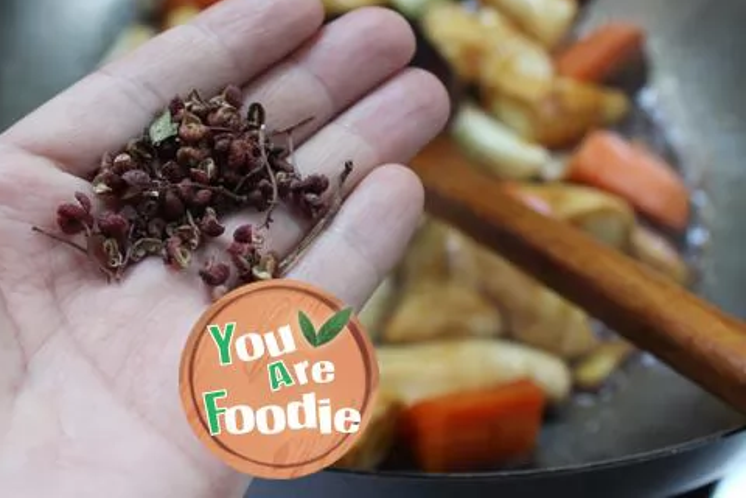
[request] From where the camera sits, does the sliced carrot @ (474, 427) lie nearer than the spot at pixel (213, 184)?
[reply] No
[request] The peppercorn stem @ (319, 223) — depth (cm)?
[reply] 38.8 cm.
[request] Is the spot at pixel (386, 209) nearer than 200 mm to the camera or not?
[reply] No
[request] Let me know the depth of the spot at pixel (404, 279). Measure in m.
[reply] 0.491 m, roughly.
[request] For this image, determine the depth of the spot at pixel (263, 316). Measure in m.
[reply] Roughly 0.344 m.
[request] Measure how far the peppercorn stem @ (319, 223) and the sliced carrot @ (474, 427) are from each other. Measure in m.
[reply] It comes to 0.098 m.
